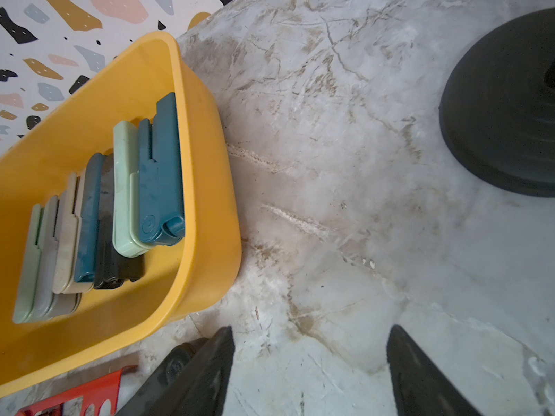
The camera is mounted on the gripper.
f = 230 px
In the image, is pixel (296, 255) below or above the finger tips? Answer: Above.
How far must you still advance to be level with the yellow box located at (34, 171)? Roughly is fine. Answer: 9 inches.
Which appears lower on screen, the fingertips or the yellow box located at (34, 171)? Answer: The fingertips.
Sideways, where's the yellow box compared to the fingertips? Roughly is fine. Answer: 14 inches left.
